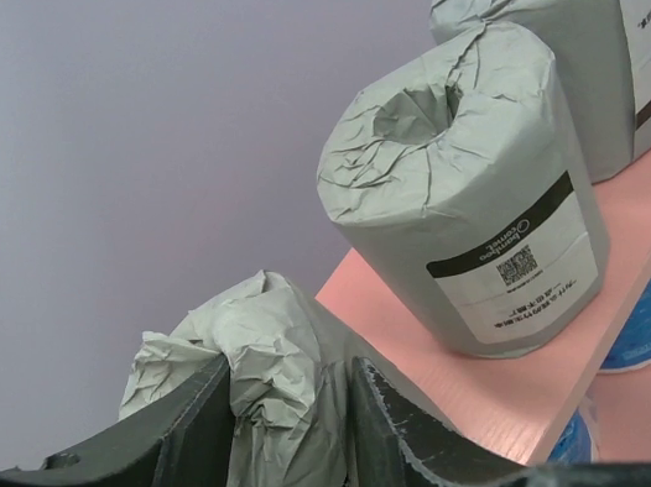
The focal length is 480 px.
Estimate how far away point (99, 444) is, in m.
0.079
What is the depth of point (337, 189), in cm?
19.4
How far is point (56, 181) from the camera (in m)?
0.320
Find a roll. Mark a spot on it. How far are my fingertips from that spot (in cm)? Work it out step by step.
Where the fingertips would meet: pixel (294, 363), depth ~ 14.8 cm
Roll: pixel (454, 183), depth ~ 16.0 cm
Ahead = object depth - fingertip depth = 16.0 - 14.8 = 1.2 cm
Right of the fingertips ~ 5.3 cm
Down from the fingertips ~ -5.8 cm
Straight-line distance = sqrt(ahead**2 + right**2 + down**2) = sqrt(1.2**2 + 5.3**2 + (-5.8)**2) = 7.9 cm
